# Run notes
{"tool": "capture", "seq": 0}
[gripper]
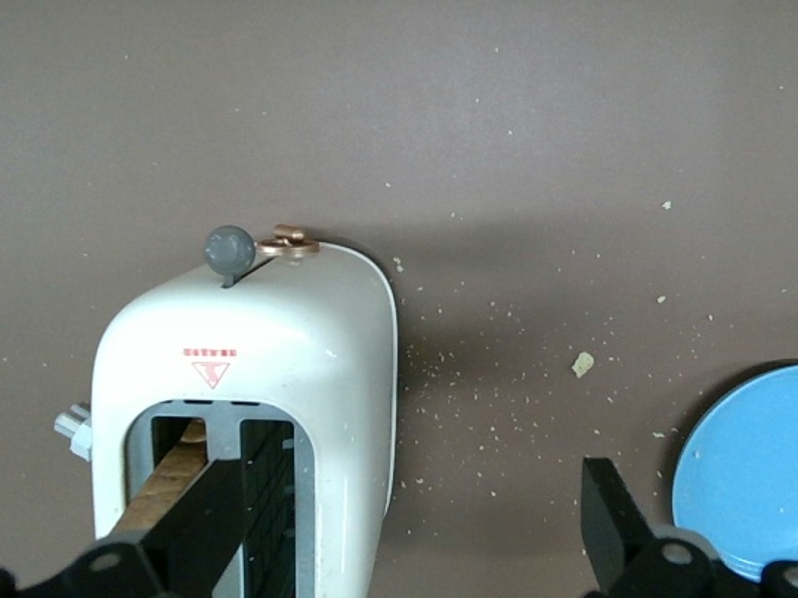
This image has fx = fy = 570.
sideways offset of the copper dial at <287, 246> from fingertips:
left by 9.2 centimeters
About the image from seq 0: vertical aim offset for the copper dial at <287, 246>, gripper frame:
up by 5.0 centimeters
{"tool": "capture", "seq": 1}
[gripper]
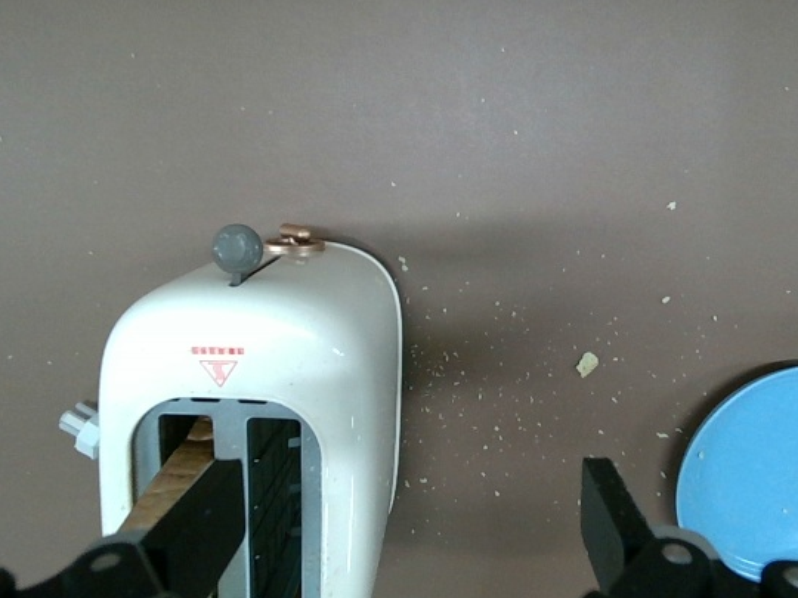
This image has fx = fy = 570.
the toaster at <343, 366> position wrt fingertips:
left by 3.9 centimeters; up by 0.1 centimeters; forward by 10.0 centimeters
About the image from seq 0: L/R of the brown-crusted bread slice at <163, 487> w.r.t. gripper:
left
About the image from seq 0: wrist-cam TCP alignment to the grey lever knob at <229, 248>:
left by 9.3 centimeters; up by 5.6 centimeters
